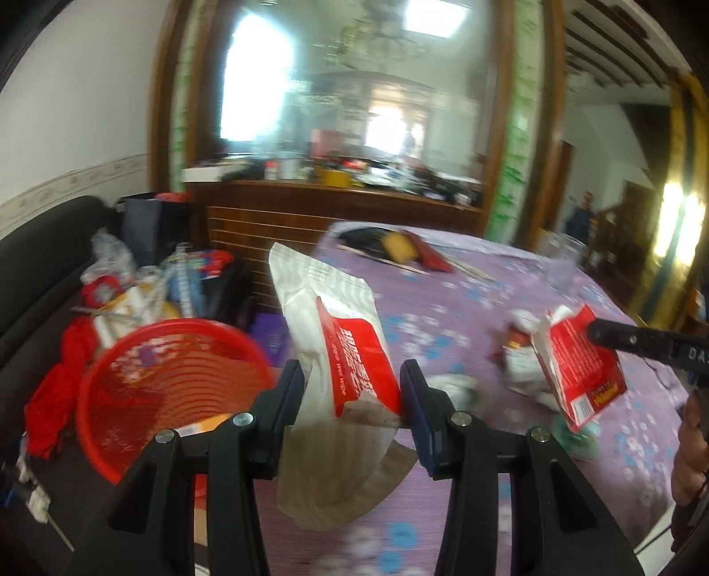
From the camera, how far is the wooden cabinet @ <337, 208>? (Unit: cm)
90.5
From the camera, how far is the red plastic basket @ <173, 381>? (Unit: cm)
26.1
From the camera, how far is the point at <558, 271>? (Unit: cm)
56.8
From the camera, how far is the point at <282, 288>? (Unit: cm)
12.2
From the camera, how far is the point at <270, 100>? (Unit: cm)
91.3
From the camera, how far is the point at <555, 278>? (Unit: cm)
57.8
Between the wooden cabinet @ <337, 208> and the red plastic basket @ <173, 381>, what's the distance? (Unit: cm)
77.6
